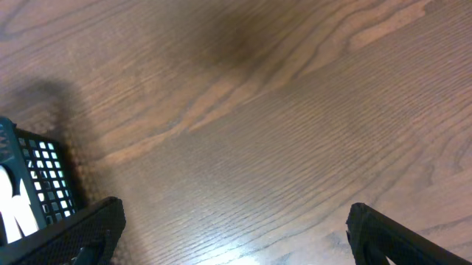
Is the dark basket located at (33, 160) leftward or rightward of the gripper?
Left
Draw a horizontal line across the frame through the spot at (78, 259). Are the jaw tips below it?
No
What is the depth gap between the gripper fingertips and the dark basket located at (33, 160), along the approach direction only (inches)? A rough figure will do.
About 5 in
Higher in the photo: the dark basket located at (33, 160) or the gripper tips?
The dark basket located at (33, 160)
